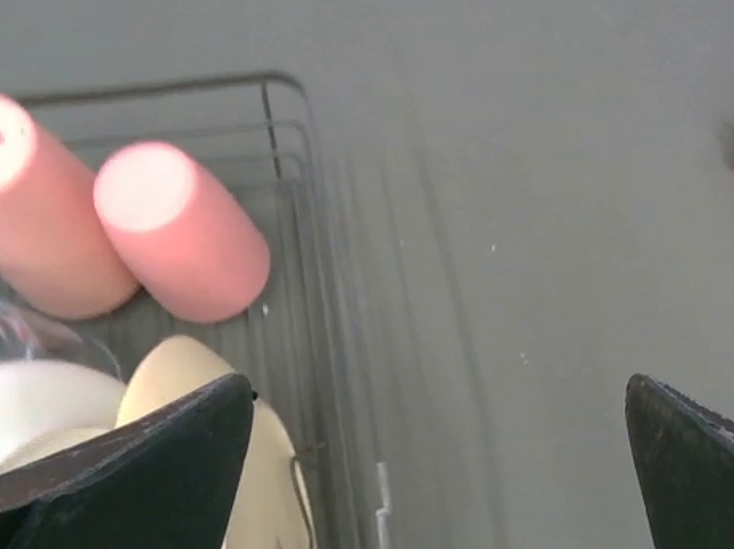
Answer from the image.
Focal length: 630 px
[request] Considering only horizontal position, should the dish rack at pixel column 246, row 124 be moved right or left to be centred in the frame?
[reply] Right.
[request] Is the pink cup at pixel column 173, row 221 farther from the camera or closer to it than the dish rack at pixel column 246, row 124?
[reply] Closer.
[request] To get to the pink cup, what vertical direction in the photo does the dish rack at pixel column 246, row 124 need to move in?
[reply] Down.
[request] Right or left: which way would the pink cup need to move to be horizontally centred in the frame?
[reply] Right.
